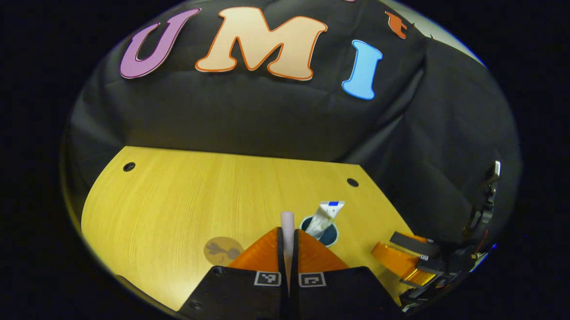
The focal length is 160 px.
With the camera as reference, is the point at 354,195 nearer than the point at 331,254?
No

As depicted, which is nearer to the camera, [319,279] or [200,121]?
[319,279]

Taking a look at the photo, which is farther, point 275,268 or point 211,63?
point 211,63

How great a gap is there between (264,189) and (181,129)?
37.1 centimetres

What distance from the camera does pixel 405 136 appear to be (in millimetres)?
612

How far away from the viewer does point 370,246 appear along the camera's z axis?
341 mm

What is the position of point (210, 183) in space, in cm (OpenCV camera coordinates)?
(-22.9, 8.0, 43.1)

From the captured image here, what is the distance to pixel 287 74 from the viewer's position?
0.40 m

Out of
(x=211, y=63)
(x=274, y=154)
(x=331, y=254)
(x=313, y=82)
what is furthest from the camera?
(x=274, y=154)

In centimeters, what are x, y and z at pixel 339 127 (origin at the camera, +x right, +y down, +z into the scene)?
(21.8, -15.0, 58.3)

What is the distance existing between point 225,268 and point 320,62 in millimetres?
556

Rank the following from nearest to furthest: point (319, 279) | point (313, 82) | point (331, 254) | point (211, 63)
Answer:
1. point (319, 279)
2. point (331, 254)
3. point (211, 63)
4. point (313, 82)

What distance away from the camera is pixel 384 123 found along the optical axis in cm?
61.4

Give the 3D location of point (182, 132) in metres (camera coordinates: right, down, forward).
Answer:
(-0.359, -0.111, 0.446)

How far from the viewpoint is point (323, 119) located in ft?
1.78

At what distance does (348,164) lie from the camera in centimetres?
74.8

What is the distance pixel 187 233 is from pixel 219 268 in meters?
0.31

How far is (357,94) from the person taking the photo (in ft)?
1.61

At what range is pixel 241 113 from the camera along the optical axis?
0.46 meters

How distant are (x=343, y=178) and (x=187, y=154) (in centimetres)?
64.2

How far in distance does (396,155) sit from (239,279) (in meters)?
0.89

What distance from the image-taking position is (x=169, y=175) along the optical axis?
1.305ft

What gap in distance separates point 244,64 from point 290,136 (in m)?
0.33
